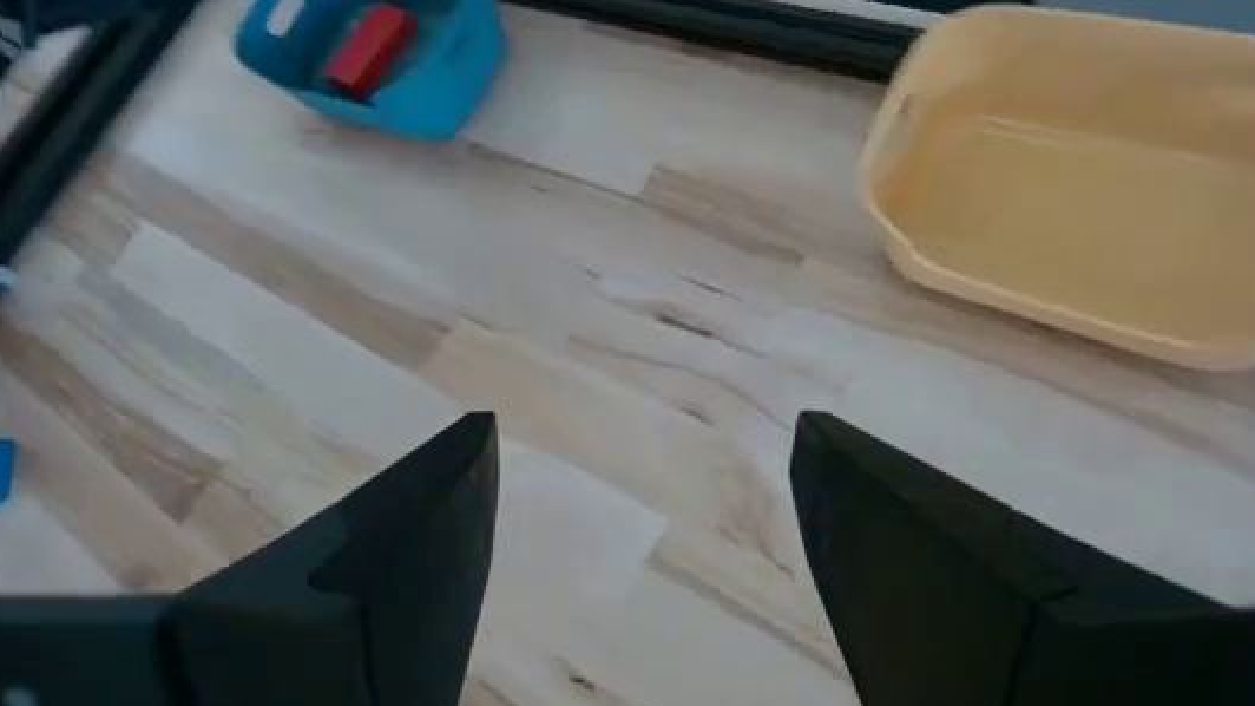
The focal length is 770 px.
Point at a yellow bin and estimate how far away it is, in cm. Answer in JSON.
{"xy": [1100, 168], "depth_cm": 30.5}
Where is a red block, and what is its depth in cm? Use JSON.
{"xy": [364, 48], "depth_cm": 48.6}
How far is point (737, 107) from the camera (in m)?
0.388
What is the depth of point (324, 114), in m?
0.499
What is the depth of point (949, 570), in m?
0.070
